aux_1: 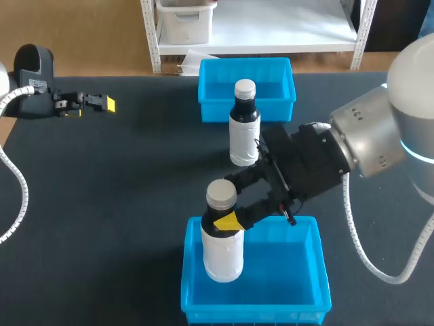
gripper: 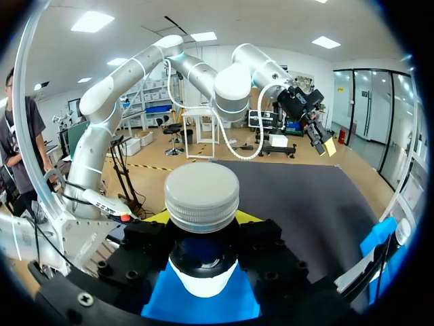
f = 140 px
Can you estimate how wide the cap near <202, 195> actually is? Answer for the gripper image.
Around 4.1cm
